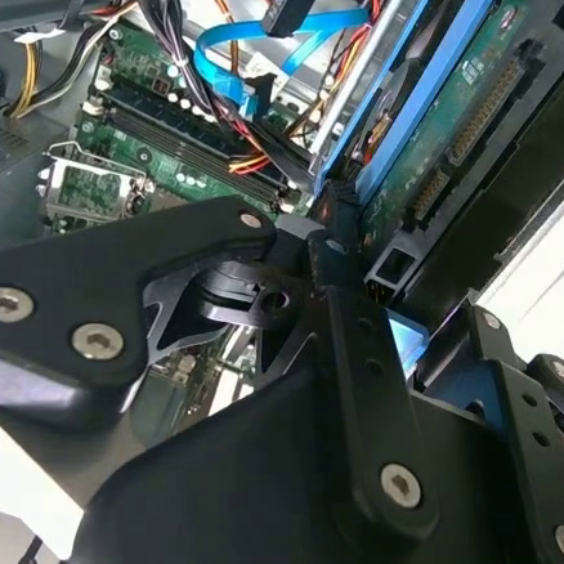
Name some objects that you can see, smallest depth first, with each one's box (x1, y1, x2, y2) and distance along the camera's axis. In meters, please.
green circuit board: [108, 23, 184, 95], 0.344 m
green circuit board: [76, 116, 277, 219], 0.388 m

